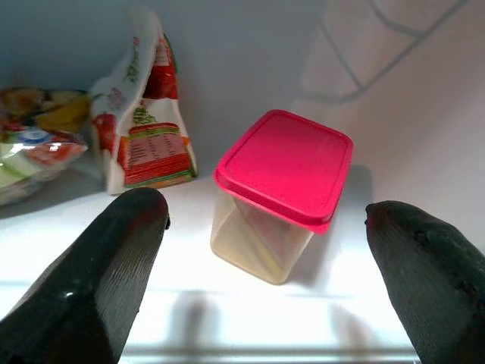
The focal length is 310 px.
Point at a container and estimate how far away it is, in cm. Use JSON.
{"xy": [280, 178], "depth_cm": 15.4}
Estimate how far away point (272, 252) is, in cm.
16.6
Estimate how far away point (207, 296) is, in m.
0.165
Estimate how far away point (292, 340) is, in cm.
15.5
